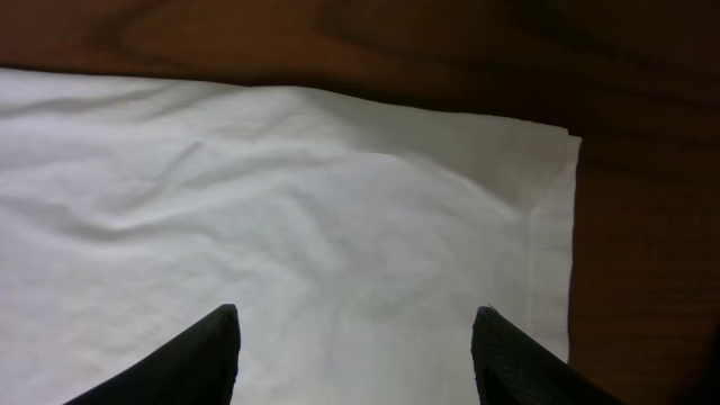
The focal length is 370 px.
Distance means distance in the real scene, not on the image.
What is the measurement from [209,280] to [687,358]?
24.4cm

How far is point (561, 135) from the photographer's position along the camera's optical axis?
171mm

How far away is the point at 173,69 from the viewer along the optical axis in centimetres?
20.4

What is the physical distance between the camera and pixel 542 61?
17.0 centimetres

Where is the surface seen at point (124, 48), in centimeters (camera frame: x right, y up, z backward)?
(-13.4, 8.8, -20.8)

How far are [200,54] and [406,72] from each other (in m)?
0.114

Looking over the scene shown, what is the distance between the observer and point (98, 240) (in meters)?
0.223

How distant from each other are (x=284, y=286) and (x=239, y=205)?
52 mm

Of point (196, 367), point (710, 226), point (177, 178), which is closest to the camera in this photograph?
point (196, 367)

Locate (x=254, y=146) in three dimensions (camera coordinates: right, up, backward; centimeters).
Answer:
(-5.6, 2.9, -19.9)

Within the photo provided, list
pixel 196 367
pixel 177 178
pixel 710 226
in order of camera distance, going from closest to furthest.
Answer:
pixel 196 367
pixel 710 226
pixel 177 178

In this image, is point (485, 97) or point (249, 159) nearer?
point (485, 97)

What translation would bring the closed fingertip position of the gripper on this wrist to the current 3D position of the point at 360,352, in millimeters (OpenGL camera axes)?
(2, -48, -103)

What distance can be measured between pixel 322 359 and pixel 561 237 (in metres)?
0.140

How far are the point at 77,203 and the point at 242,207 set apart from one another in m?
0.111

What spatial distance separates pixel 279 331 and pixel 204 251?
0.063 metres

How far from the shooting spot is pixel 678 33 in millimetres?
159

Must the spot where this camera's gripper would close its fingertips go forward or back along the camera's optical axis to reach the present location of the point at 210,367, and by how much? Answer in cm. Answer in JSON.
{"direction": "back", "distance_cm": 1.7}

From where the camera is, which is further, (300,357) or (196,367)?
(300,357)

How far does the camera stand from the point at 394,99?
18.4 cm

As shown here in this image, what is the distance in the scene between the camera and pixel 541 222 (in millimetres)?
176

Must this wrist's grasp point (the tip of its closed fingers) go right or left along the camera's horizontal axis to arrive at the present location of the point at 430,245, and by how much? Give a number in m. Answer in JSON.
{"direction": "right", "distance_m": 0.038}

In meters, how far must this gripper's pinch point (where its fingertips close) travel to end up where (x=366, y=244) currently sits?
0.098

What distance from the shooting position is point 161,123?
0.208 m

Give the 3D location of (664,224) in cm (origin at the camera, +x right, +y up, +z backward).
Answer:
(14.1, -1.1, -16.6)

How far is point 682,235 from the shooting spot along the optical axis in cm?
16.5

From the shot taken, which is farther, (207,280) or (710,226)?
(207,280)
